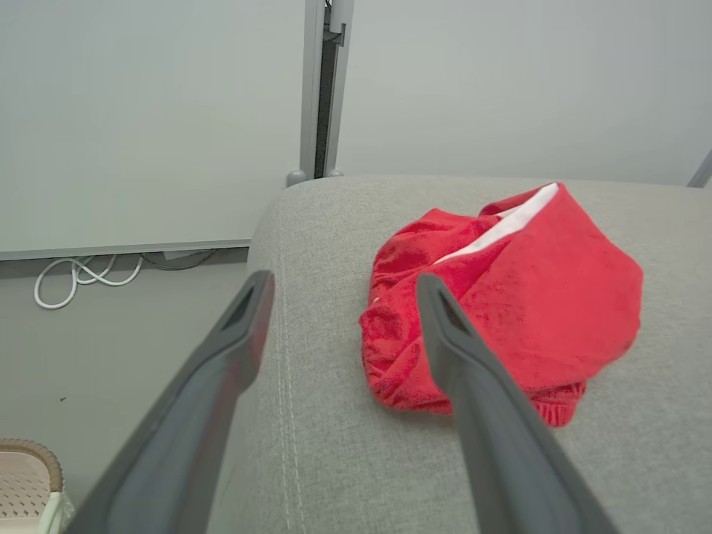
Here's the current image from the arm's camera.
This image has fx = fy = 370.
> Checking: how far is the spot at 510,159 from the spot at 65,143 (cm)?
88.6 cm.
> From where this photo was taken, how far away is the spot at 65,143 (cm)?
58.4 cm.
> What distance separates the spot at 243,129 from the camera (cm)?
65.1 cm.
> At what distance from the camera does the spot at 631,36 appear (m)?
0.719 m.
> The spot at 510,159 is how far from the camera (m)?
0.841 m.
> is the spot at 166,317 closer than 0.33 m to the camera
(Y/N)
N.
